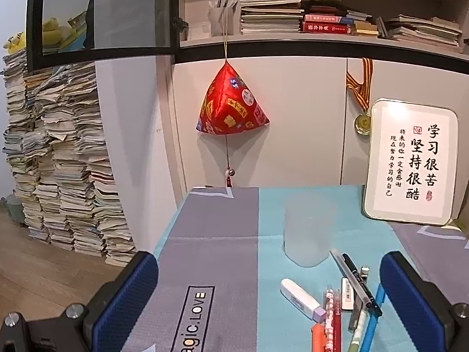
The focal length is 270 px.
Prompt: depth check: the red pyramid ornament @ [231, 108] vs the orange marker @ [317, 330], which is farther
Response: the red pyramid ornament

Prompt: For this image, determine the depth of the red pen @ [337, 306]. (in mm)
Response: 309 millimetres

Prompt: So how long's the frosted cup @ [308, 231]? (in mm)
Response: 115 millimetres

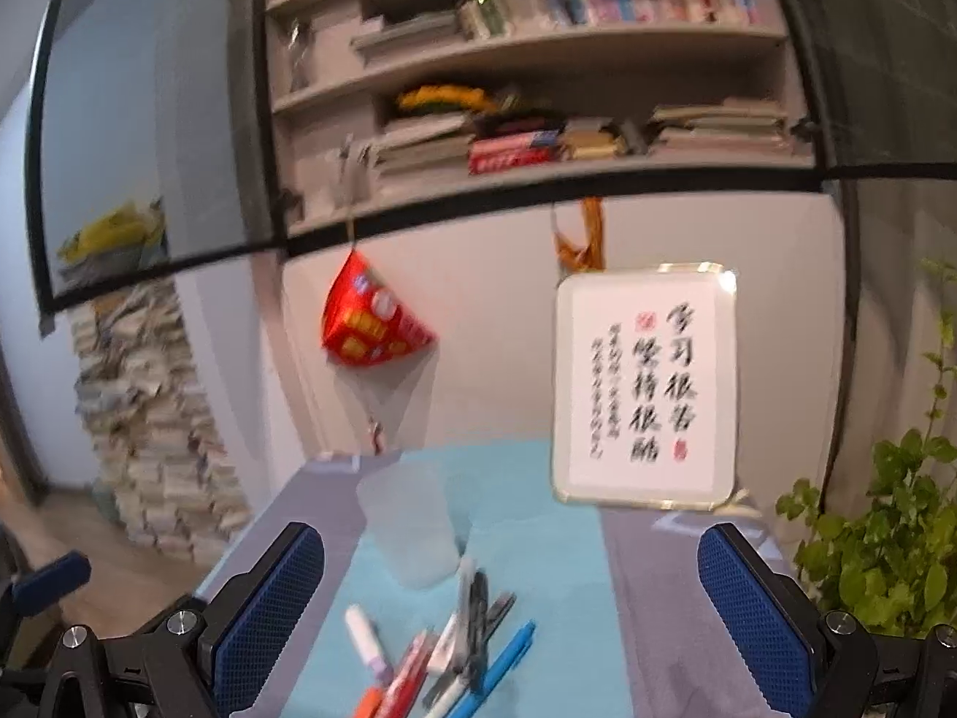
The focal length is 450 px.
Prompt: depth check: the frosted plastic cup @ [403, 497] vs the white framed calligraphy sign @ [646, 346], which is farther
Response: the white framed calligraphy sign

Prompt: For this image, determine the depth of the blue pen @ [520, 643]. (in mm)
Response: 296 millimetres

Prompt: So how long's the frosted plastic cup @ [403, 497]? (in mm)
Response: 116 millimetres

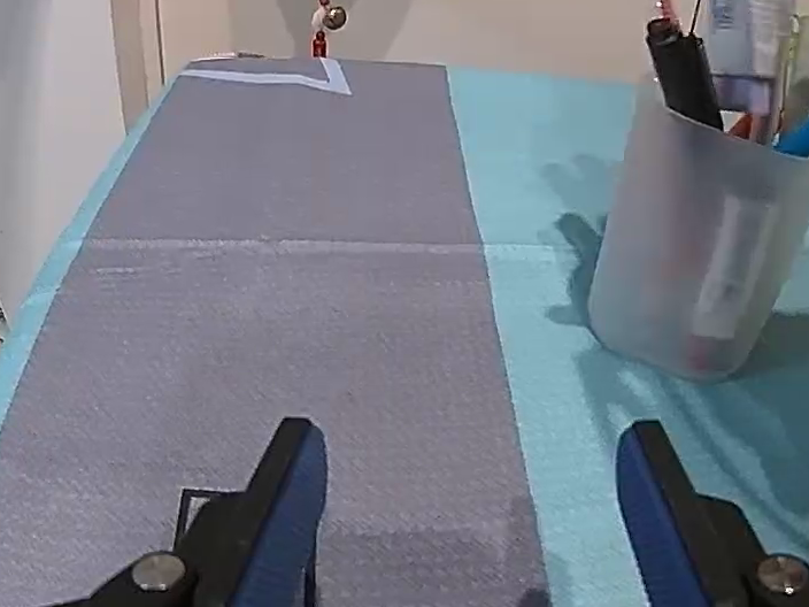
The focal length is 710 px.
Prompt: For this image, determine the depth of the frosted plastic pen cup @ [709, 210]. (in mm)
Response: 207 millimetres

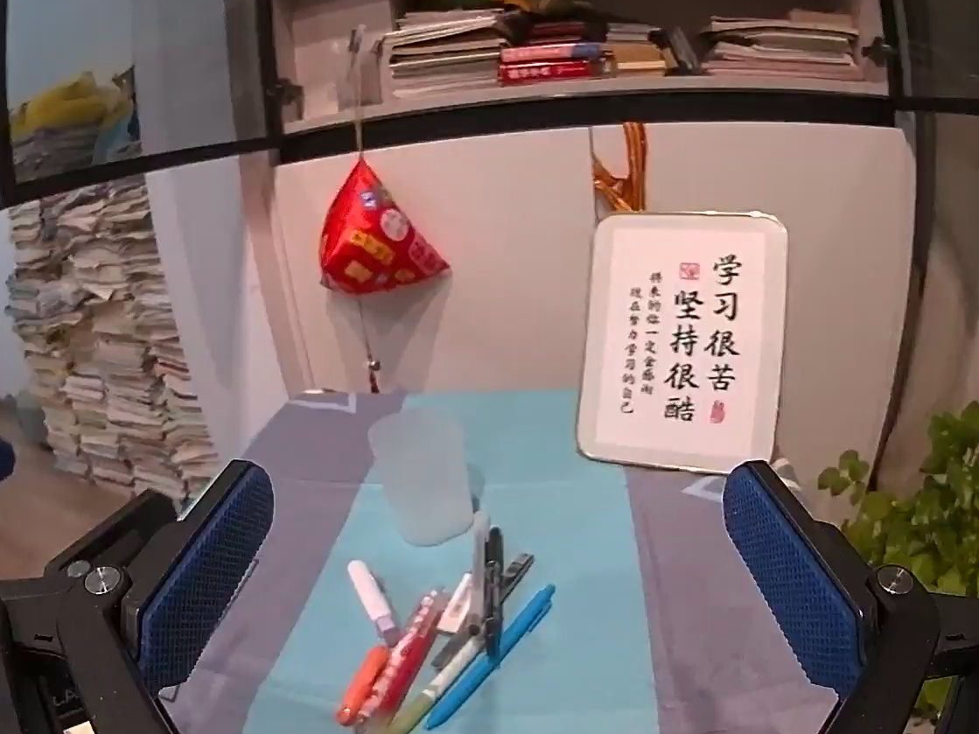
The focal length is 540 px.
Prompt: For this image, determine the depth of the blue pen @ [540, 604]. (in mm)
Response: 334 millimetres

